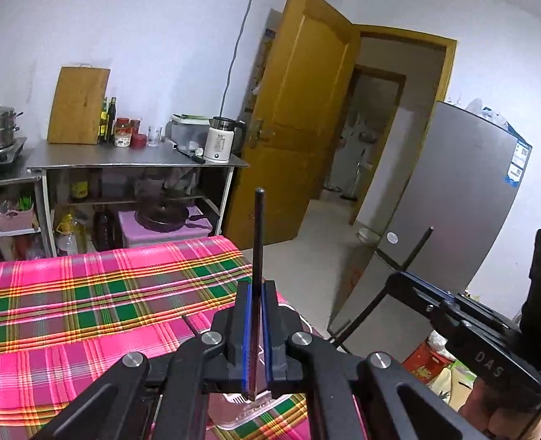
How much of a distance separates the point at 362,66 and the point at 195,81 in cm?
238.5

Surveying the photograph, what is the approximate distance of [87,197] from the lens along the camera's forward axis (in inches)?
47.29

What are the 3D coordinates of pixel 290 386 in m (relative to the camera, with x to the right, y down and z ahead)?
(0.007, 0.051, 0.067)

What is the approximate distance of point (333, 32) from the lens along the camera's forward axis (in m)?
1.397

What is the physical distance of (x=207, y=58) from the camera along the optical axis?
137.8 centimetres

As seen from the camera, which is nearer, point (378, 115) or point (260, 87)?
point (260, 87)

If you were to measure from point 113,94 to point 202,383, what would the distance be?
1.589 metres

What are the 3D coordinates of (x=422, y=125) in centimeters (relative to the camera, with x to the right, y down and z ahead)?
(168.6, -104.0, 230.2)

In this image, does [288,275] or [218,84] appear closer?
[218,84]

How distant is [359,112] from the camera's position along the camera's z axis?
3.390 metres

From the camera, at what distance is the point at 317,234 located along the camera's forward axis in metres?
2.623

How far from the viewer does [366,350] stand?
124.5 centimetres

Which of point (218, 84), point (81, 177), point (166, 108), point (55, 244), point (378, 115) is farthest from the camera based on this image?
point (378, 115)

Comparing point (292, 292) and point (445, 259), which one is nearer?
point (445, 259)

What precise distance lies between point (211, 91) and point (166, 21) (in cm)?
59.7

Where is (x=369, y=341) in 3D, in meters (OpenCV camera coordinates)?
(0.558, 0.670, 1.226)

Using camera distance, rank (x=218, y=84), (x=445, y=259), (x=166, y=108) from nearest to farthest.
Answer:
(x=445, y=259) < (x=166, y=108) < (x=218, y=84)

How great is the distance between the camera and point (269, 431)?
0.926 ft

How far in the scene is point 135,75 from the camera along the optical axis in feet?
3.794

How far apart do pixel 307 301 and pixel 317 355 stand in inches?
66.03

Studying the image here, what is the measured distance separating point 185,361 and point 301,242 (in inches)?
91.42

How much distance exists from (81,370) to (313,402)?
40.7 cm

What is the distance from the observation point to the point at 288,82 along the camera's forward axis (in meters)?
1.436
